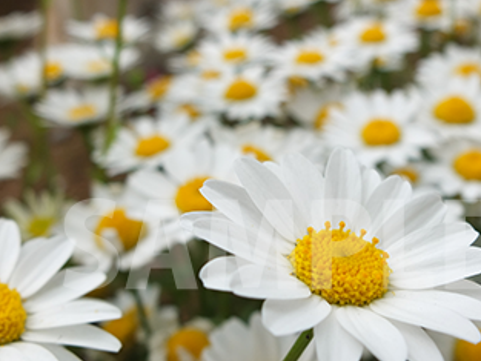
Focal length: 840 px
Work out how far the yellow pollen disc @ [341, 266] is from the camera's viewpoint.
about 0.113 metres

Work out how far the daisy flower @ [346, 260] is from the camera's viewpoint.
about 0.113 metres

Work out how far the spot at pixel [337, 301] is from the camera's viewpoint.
about 0.111 metres

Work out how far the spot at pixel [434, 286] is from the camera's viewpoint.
about 0.112 metres

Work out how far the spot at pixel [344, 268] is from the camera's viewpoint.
about 0.112 metres

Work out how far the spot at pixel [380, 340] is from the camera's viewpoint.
about 0.103 metres

